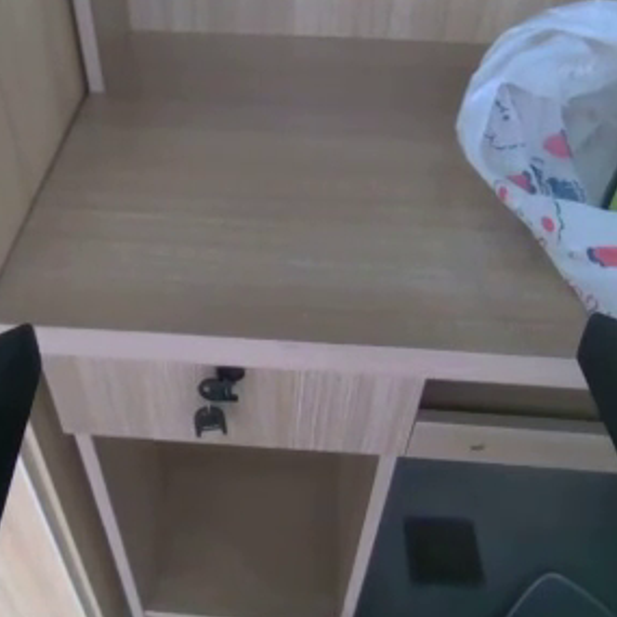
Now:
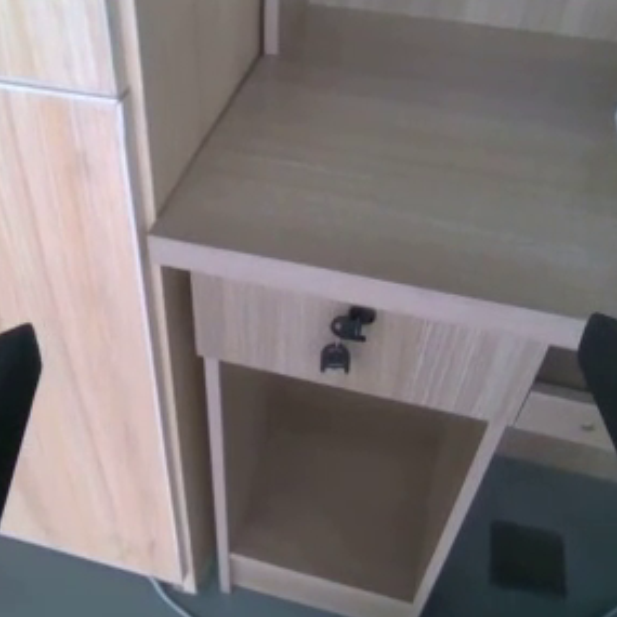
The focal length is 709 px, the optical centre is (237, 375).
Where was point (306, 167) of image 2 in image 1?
[149, 218]
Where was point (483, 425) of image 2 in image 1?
[375, 457]
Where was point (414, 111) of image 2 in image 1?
[256, 139]
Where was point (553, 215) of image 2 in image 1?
[410, 237]
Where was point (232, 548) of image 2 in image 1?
[146, 606]
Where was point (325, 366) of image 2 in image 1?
[201, 430]
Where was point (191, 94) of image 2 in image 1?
[7, 156]
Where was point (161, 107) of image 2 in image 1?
out of view
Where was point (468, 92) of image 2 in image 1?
[309, 111]
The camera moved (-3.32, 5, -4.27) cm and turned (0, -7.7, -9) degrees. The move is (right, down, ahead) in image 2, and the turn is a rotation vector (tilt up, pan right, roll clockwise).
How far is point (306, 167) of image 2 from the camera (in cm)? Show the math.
Same point in image 1: (149, 218)
Lens distortion: small
Without the rotation = (149, 218) rotated by (0, 7.7, 9) degrees = (270, 215)
Parallax in y = 215 - 167 = 48 px
Pixels from centre = 215 - 375 = -160 px
Depth = (focal length × move down - pixels from centre × move ahead) / parallax = (709 × 5 - (-160) × (-4.27)) / 48 = (3545 - 683.2) / 48 = 2861.8 / 48 = 59.6 cm
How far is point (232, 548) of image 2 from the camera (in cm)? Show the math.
Same point in image 1: (146, 606)
Lens distortion: small
Without the rotation = (146, 606) rotated by (0, 7.7, 9) degrees = (207, 594)
Parallax in y = 594 - 548 = 46 px
Pixels from centre = 594 - 375 = 219 px
Depth = (focal length × move down - pixels from centre × move ahead) / parallax = (709 × 5 - 219 × (-4.27)) / 46 = (3545 - (-935.13)) / 46 = 4480.13 / 46 = 97.4 cm
